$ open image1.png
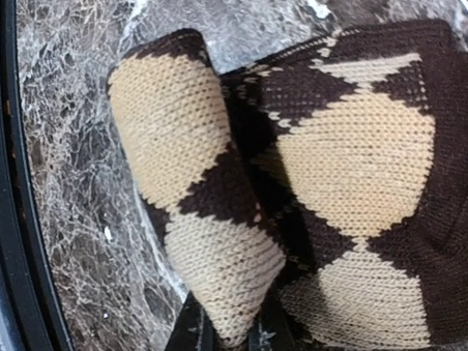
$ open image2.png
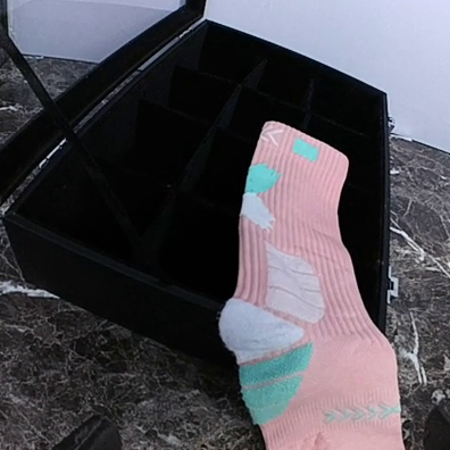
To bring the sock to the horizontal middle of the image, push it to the left.
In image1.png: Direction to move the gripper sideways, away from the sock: left.
